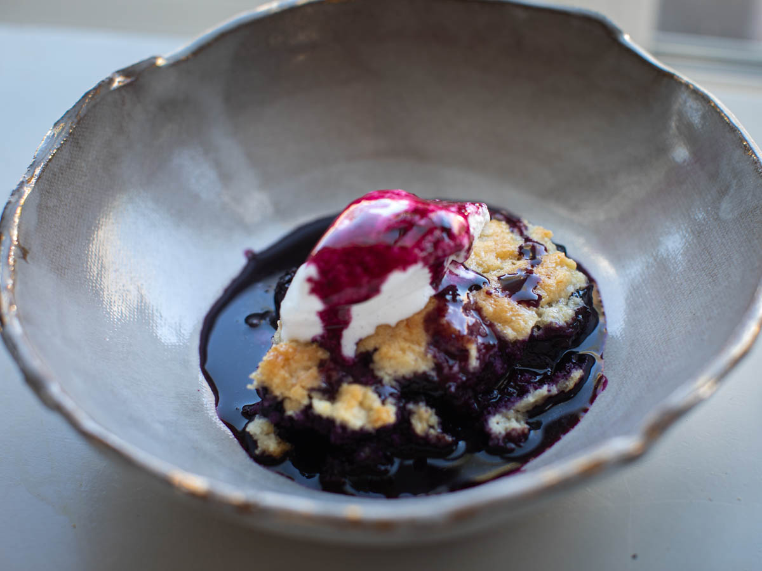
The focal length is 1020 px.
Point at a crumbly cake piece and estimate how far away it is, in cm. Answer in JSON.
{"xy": [439, 356], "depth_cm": 25.1}
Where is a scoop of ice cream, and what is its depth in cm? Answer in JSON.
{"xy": [376, 266], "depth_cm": 24.7}
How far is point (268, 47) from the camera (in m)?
0.326
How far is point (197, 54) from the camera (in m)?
0.312
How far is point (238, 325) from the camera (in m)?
0.292
